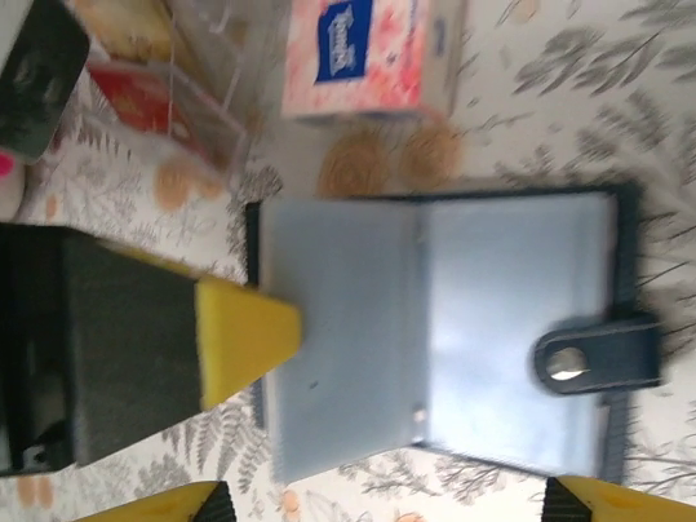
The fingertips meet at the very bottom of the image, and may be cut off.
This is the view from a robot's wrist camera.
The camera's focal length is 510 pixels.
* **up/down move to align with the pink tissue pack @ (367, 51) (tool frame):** up 80mm
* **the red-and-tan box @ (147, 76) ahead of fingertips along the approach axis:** 203mm
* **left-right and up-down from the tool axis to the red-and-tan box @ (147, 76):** left 116mm, then up 72mm
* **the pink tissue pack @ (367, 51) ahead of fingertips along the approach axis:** 151mm
